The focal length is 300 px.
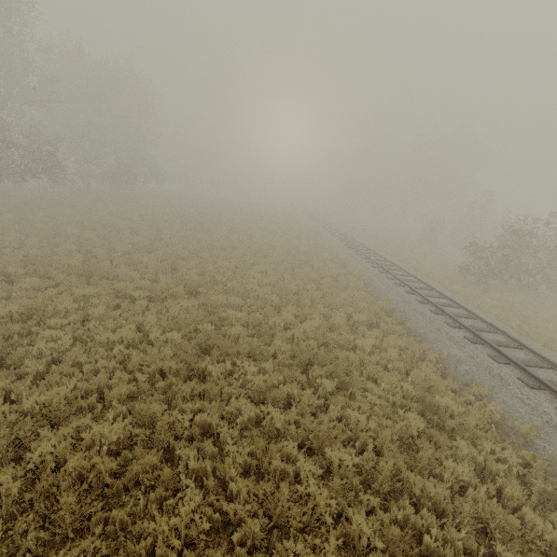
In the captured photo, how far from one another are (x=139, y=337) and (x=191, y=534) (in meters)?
5.54

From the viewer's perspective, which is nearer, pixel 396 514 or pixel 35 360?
pixel 396 514

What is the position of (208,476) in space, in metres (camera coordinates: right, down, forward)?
(-1.21, 3.42, 5.23)

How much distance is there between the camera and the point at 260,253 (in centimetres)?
2047

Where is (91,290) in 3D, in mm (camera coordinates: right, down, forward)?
(-6639, 424, 10534)

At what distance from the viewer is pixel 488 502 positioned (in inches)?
210

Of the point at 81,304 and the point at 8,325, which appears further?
the point at 81,304

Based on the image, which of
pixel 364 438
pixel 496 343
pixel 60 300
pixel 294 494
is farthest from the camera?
pixel 496 343

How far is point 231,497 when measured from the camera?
16.5ft

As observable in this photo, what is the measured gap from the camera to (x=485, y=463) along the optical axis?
649 cm

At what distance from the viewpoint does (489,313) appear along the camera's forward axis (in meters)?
15.4

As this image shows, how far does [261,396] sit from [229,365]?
140 centimetres

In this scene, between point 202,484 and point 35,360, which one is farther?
point 35,360

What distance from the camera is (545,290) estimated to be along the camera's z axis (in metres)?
23.0

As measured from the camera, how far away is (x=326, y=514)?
195 inches

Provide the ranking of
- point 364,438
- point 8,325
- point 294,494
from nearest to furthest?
1. point 294,494
2. point 364,438
3. point 8,325

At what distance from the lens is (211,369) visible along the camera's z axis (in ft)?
25.4

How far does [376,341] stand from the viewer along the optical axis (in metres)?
10.4

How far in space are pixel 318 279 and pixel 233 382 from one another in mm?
9975

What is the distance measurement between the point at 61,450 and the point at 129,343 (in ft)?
12.3

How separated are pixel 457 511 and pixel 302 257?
54.0ft

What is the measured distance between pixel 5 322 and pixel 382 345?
1151 cm
